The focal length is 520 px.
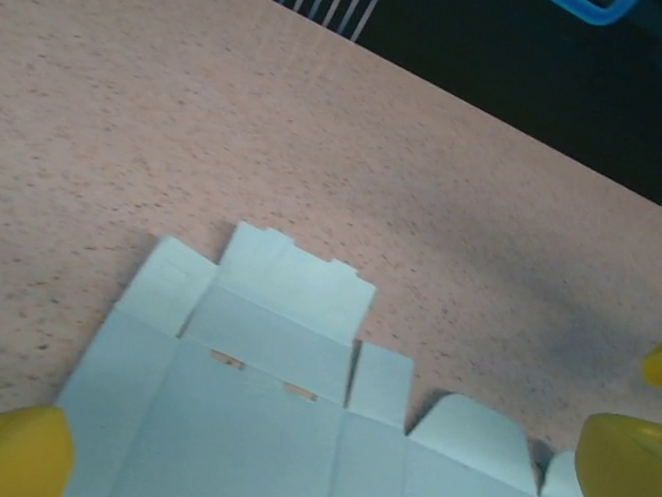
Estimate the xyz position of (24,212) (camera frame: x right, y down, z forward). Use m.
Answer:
(-0.170, -0.020, 0.277)

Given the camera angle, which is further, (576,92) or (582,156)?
(582,156)

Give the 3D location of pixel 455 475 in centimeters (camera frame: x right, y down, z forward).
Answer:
(7.4, 13.4, 30.4)

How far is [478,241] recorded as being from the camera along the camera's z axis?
1.528 feet

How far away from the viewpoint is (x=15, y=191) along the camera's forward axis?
0.926ft

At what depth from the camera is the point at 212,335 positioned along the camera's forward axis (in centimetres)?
28.6

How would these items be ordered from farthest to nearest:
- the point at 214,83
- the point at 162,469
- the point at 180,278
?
1. the point at 214,83
2. the point at 180,278
3. the point at 162,469

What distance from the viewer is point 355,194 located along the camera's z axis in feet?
1.392

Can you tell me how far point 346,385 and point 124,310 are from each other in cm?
13.4

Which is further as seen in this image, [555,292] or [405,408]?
[555,292]

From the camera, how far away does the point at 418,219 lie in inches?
17.47

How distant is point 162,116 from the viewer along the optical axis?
374mm

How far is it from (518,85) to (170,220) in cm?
48.1

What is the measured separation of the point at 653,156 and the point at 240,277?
618 mm

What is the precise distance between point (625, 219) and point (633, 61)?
0.188 m

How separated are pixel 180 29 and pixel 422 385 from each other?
36.4 cm

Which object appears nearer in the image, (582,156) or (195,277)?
(195,277)

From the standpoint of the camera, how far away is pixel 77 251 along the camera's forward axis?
0.279 metres

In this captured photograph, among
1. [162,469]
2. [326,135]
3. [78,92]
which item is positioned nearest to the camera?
[162,469]

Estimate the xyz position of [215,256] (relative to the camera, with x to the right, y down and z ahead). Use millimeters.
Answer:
(-72, 5, 320)

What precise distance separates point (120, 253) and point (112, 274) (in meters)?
0.016

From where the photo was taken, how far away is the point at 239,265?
311 millimetres

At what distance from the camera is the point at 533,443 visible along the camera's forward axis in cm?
34.8
